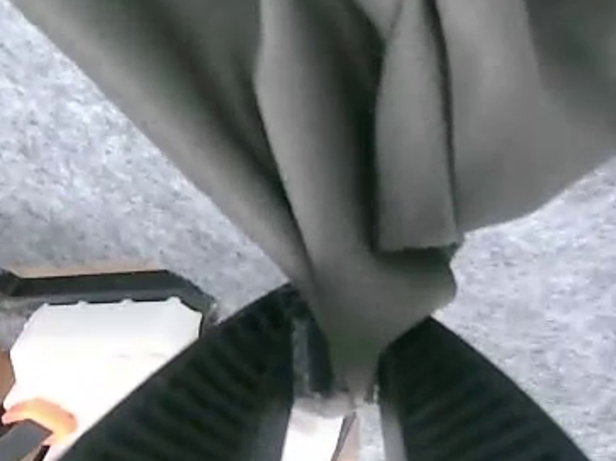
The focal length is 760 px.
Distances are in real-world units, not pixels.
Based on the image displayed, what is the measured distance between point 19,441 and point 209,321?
0.08 metres

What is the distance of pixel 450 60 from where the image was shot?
12.2 cm

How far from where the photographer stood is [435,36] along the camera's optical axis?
0.12m

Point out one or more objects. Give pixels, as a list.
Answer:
- olive fabric (377, 158)

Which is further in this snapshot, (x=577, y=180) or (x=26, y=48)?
(x=26, y=48)

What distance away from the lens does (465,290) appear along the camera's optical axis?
7.50 inches

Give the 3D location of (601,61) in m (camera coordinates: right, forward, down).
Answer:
(0.049, 0.122, -0.028)

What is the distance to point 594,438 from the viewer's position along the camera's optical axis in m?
0.22

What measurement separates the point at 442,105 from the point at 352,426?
5.96 inches

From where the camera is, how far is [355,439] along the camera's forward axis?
0.26 metres

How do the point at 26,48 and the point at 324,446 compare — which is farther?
the point at 324,446

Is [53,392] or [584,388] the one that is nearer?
[584,388]

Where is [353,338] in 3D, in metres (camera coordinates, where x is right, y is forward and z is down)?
(0.008, 0.131, 0.018)

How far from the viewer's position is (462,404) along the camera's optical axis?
10.3 centimetres

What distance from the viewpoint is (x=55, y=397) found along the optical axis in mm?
250

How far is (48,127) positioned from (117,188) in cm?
2.2

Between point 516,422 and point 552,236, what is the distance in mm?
81

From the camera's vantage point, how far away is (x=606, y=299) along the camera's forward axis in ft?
0.59
